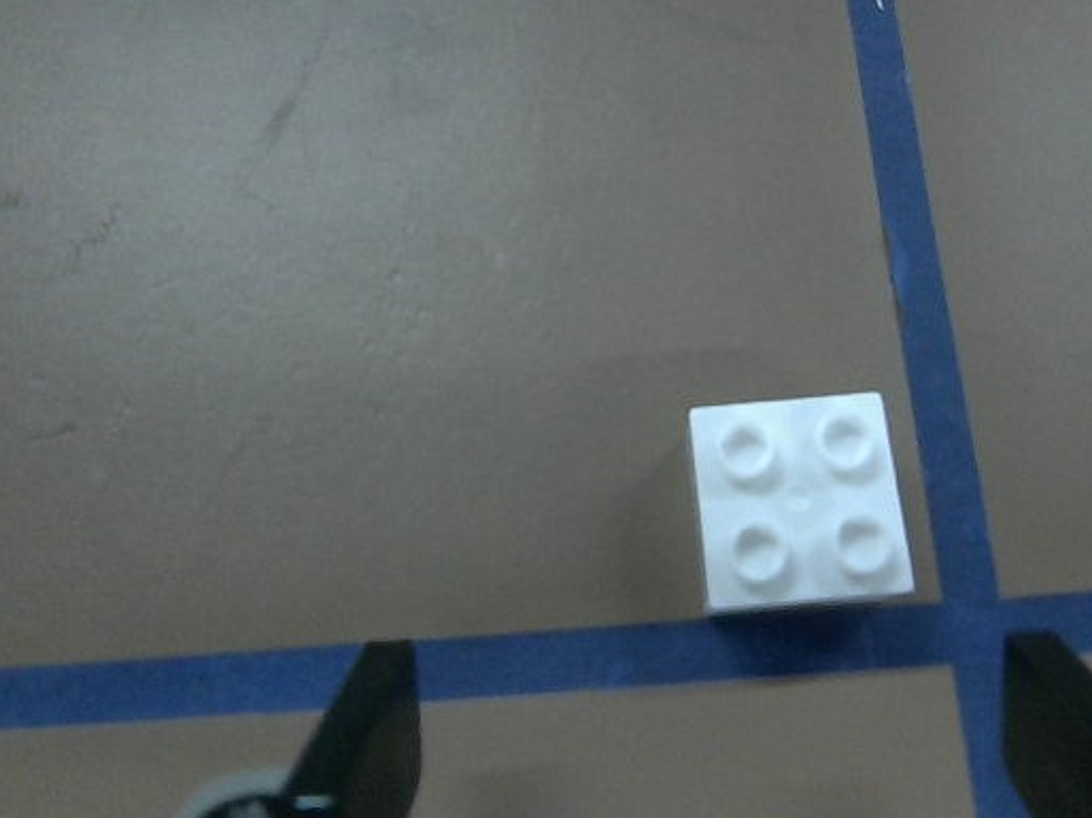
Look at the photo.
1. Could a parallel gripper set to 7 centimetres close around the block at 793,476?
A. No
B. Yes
B.
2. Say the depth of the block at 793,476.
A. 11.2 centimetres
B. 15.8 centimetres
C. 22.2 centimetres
B.
